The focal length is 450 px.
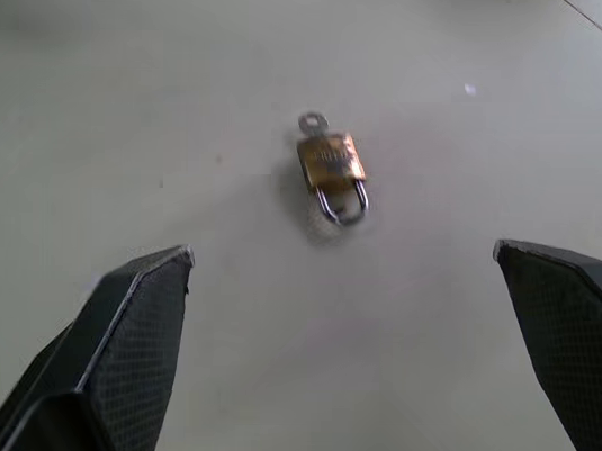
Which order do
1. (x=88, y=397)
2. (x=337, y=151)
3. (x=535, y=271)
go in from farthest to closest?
(x=337, y=151) > (x=535, y=271) > (x=88, y=397)

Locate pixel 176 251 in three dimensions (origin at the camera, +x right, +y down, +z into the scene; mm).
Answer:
(-25, 5, 90)

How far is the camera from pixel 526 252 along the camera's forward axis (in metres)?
0.089

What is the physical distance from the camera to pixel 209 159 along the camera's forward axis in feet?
0.587

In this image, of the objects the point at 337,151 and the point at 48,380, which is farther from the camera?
the point at 337,151

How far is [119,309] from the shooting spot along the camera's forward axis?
0.219ft

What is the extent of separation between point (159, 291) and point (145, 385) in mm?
16

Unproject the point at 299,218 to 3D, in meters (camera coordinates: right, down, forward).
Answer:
(0.000, -0.002, 0.167)

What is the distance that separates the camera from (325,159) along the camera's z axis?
0.573ft

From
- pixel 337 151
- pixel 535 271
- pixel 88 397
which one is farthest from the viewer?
pixel 337 151

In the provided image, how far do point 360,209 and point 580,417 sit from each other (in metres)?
0.106

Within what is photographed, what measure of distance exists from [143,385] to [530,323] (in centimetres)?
7.3

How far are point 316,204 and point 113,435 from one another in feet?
0.393

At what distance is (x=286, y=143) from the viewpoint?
183 mm

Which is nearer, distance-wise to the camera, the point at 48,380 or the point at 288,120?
the point at 48,380

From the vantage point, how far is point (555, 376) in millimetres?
78

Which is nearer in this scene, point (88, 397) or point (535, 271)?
point (88, 397)

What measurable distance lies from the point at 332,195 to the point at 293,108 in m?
0.046

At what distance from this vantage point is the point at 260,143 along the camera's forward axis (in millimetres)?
183

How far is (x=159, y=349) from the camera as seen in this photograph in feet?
0.254

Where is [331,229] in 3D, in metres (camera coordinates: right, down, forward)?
(0.011, 0.002, 0.164)

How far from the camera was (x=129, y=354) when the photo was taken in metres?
0.067
